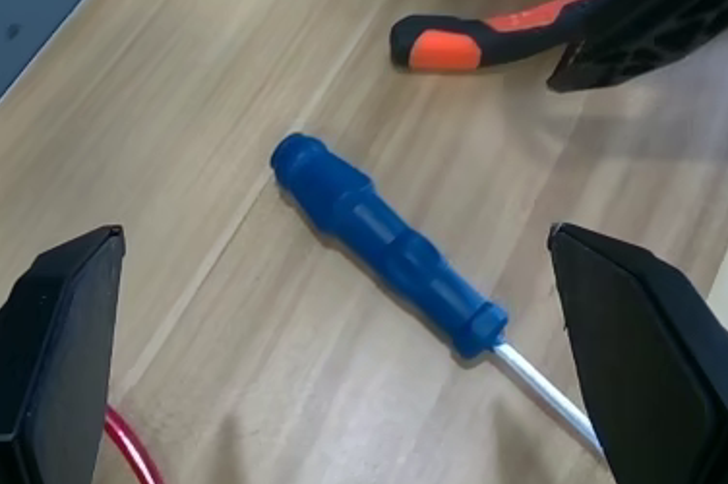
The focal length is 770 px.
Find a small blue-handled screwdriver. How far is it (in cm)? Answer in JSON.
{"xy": [341, 200], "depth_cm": 23.9}
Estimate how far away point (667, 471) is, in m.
0.092
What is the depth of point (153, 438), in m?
0.233
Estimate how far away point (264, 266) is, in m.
0.251
